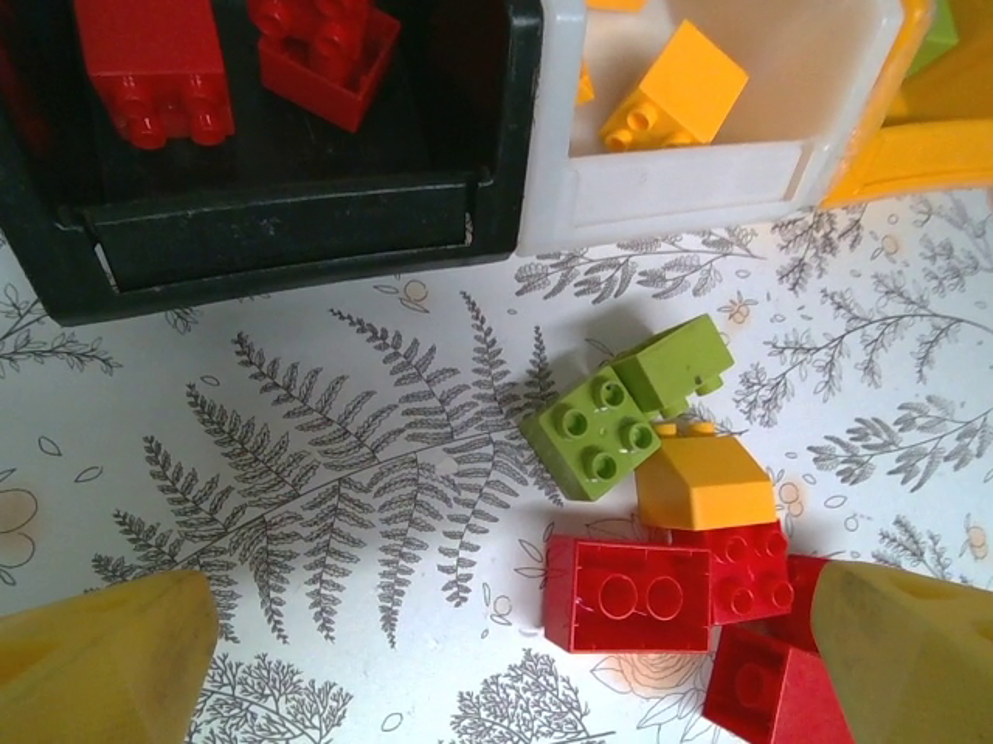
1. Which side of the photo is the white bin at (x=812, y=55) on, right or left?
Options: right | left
right
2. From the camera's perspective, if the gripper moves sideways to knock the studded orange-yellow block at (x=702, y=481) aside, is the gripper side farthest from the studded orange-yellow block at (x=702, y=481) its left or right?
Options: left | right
left
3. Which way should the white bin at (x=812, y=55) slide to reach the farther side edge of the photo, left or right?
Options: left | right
left
